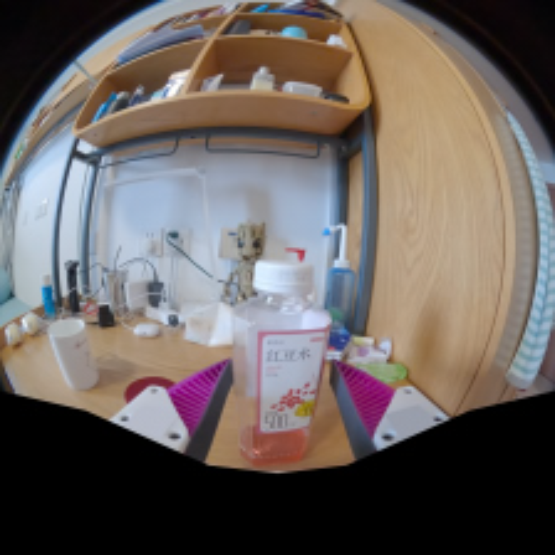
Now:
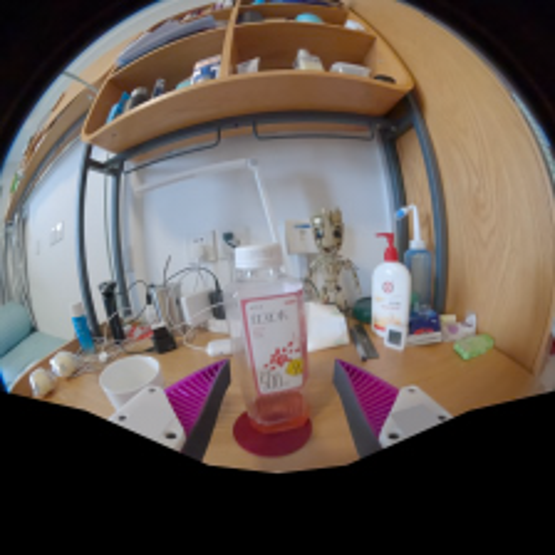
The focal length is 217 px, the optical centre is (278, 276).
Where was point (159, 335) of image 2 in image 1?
[103, 312]
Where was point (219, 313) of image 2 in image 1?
[154, 302]
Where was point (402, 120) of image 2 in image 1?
[354, 139]
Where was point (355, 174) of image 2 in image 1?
[300, 190]
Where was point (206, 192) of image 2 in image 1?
[163, 192]
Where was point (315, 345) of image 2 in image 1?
[219, 341]
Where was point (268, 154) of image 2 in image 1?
[221, 164]
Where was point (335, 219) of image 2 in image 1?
[258, 231]
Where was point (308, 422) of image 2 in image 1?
hidden
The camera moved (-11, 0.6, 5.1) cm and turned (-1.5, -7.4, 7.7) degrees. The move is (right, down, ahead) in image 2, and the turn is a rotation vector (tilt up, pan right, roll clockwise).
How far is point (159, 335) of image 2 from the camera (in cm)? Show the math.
In image 1: (103, 312)
Lens distortion: too large to triangulate
Depth by eye: about 37.6 cm
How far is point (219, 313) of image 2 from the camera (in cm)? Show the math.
In image 1: (154, 302)
Lens distortion: too large to triangulate
Depth by eye: about 47.7 cm
